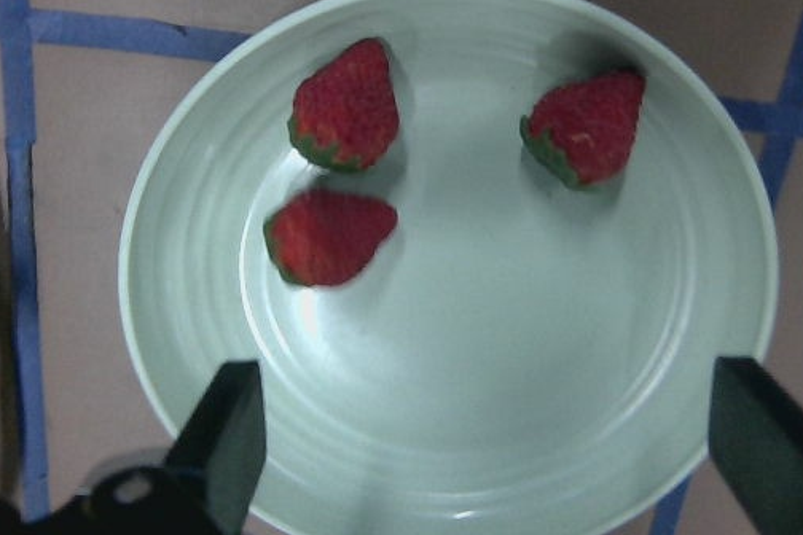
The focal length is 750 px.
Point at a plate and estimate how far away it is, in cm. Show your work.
Position in the image: (488, 402)
Edge pixels: (228, 56), (674, 485)
Size in the image = sqrt((674 - 228)^2 + (485 - 56)^2) = 619 px
Real size: about 19.1 cm
Distance from the camera = focal length * real size / size in the image = 750 * 19.1 / 619 = 23.1 cm
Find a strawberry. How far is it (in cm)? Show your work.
Position in the image: (343, 124)
Edge pixels: (299, 151), (390, 83)
Size in the image = sqrt((390 - 299)^2 + (151 - 83)^2) = 114 px
Real size: about 3.1 cm
Distance from the camera = focal length * real size / size in the image = 750 * 3.1 / 114 = 20.4 cm
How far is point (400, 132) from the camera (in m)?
0.222
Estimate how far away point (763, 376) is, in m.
0.135
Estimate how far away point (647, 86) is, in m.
0.208
